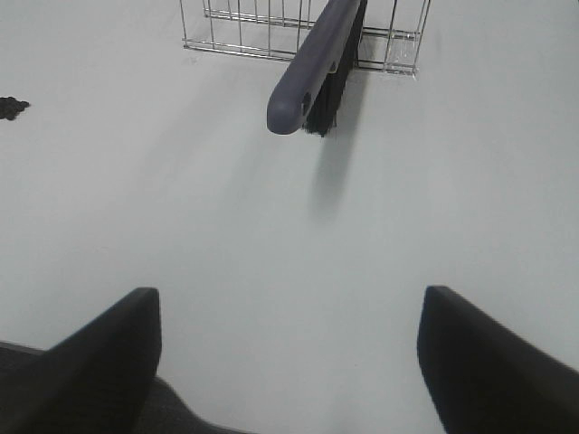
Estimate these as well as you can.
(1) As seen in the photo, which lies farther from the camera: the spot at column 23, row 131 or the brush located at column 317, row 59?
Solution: The spot at column 23, row 131
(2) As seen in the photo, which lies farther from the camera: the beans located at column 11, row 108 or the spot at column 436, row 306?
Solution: The beans located at column 11, row 108
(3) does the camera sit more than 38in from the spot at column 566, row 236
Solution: No
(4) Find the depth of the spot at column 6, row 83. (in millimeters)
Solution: 534mm
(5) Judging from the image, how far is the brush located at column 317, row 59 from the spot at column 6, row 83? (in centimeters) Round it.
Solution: 39cm
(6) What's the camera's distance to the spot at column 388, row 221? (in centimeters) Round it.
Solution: 42cm
